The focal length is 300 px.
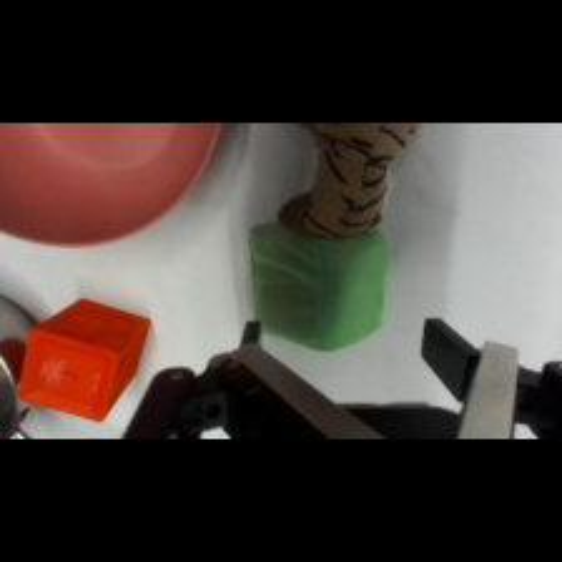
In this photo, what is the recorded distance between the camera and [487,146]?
0.21m

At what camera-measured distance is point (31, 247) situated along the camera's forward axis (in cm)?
22.1

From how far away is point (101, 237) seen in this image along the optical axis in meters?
0.16

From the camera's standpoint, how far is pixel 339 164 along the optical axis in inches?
5.96

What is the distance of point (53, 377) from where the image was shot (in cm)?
19.6

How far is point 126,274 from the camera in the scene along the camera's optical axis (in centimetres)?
22.7

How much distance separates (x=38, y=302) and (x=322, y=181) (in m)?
0.23

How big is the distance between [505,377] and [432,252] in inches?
5.94

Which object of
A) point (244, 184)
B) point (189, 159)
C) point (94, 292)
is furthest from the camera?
point (94, 292)

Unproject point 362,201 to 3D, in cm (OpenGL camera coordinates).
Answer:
(4.2, 4.3, -15.7)

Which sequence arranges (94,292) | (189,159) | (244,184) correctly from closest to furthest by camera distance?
(189,159) → (244,184) → (94,292)

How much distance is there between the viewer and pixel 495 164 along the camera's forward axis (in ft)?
0.69

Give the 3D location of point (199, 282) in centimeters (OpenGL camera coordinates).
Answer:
(-6.3, 0.2, -23.0)

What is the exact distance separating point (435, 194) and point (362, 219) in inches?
3.46

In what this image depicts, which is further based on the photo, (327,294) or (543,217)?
(543,217)

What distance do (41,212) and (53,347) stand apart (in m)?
0.08

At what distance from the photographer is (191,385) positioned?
9.6cm

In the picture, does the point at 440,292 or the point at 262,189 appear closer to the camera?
the point at 262,189

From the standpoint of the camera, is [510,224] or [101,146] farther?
[510,224]

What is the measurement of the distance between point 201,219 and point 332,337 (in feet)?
0.40

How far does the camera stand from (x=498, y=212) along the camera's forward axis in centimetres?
22.0

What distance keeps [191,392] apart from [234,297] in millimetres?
140

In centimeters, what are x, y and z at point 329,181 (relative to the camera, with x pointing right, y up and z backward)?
(2.4, 5.2, -15.4)
